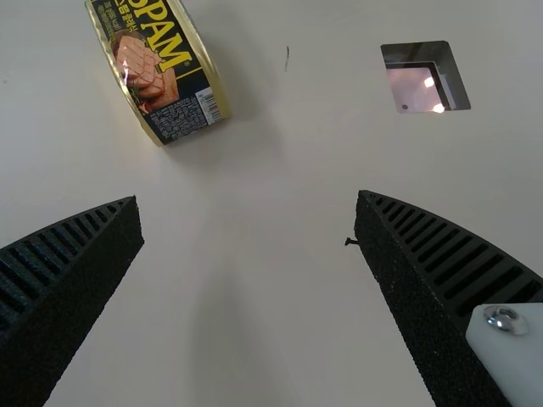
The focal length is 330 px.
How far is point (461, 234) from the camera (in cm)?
8.3
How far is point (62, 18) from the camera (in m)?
0.258
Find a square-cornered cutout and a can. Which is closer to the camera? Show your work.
Square-cornered cutout: pixel (425, 80), depth ≈ 23.1 cm
Can: pixel (163, 67), depth ≈ 17.7 cm
Depths: 17.7 < 23.1
Answer: can
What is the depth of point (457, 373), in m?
0.063
